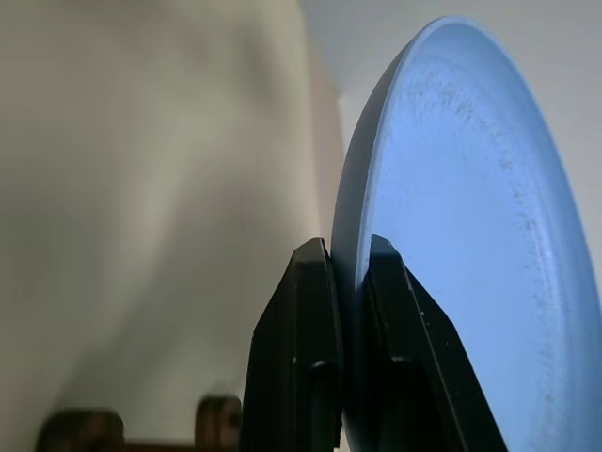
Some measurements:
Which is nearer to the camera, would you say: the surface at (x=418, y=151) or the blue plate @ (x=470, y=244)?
surface at (x=418, y=151)

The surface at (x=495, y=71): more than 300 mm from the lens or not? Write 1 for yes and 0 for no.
0

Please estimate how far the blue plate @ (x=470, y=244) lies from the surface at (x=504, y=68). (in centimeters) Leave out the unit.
8.1

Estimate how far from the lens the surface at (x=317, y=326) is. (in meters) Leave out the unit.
0.063

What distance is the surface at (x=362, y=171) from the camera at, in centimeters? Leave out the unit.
7.7

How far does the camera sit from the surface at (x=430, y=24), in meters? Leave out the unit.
0.119

